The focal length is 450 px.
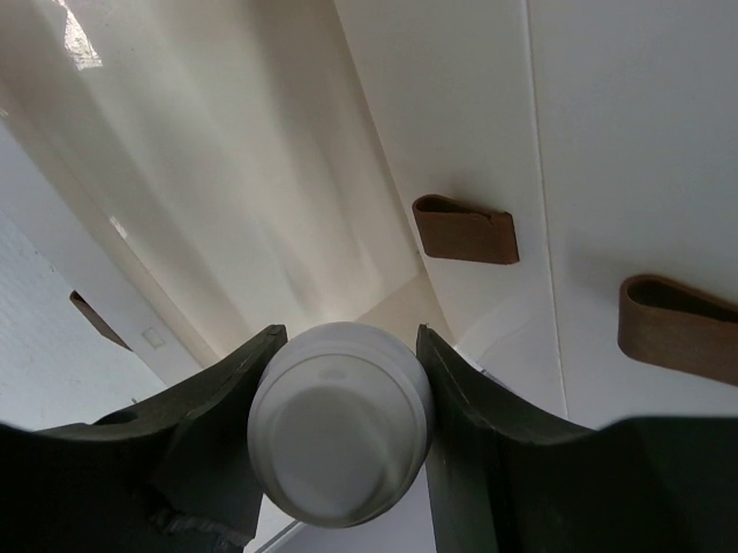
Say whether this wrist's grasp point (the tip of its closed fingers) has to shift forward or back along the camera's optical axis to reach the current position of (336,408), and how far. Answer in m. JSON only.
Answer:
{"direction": "back", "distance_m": 0.059}

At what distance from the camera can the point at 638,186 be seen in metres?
0.097

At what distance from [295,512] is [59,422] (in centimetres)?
19.4

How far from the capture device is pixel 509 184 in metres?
0.132

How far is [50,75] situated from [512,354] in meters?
0.218

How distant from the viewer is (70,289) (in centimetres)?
20.3

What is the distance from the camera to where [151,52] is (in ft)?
0.600

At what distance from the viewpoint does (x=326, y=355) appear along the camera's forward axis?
9.6cm

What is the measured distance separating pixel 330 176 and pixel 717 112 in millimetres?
199

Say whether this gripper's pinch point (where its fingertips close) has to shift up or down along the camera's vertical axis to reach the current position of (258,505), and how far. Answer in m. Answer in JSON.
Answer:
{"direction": "down", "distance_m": 0.040}

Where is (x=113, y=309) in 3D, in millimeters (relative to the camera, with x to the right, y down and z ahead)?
(-82, 8, 144)

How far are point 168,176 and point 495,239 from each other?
150 millimetres

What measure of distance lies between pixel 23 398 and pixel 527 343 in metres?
0.232

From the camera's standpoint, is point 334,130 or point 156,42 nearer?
point 156,42

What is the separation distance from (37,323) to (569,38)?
0.230 metres

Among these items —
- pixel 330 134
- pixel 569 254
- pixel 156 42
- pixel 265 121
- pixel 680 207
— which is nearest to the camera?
pixel 680 207

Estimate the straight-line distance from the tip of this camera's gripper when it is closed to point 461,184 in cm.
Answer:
6.2

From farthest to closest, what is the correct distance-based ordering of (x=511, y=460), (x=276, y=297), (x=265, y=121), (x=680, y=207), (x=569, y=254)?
(x=276, y=297), (x=265, y=121), (x=569, y=254), (x=680, y=207), (x=511, y=460)

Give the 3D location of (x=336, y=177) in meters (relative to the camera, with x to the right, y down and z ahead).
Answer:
(-0.019, -0.060, 0.257)

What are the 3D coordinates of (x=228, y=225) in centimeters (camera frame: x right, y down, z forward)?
(-7.3, -3.0, 23.4)

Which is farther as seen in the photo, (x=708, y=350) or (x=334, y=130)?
(x=334, y=130)

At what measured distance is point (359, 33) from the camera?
146 mm

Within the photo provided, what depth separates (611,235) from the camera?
0.366 ft

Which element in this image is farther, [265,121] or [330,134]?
[330,134]

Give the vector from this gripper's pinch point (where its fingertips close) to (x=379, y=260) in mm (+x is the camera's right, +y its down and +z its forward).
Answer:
(13, -31, 151)

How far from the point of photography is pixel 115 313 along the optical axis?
0.477 ft

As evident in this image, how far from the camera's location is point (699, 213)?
90mm
